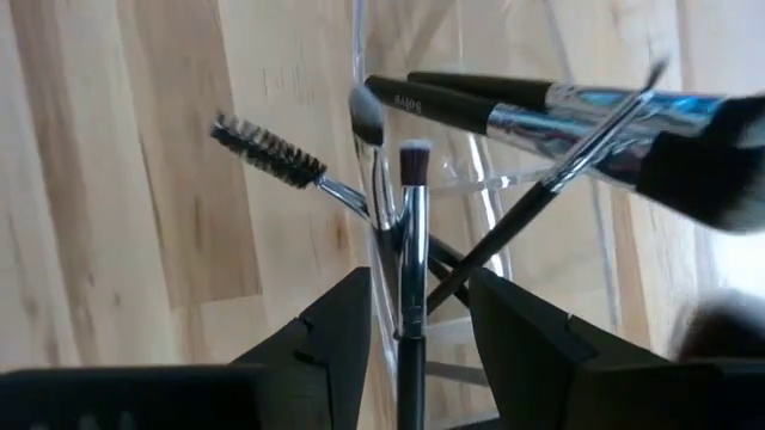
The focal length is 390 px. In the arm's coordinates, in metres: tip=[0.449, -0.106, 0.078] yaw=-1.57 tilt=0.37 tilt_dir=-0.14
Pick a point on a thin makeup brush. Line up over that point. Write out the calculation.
Thin makeup brush: at (412, 167)
Going straight down, the gripper lands at: (427, 282)
Gap right in the picture ≈ -0.005 m
Gap up in the picture ≈ 0.031 m
Picture right, in the arm's axes = (cos(yaw), sin(yaw)) = (cos(-1.57), sin(-1.57)) = (0.001, -1.000)
Picture up, in the arm's axes = (-sin(yaw), cos(yaw)) = (1.000, 0.001)
Move = gap right × picture right + gap up × picture up = -0.005 × (0.001, -1.000) + 0.031 × (1.000, 0.001) = (0.031, 0.005) m
New position = tip + move = (0.449, -0.106) + (0.031, 0.005) = (0.480, -0.101) m
Length of the move = √(0.031² + 0.005²) = 0.031 m
Lined up before the move (within 0.02 m)? 0.031 ≥ 0.02, so no
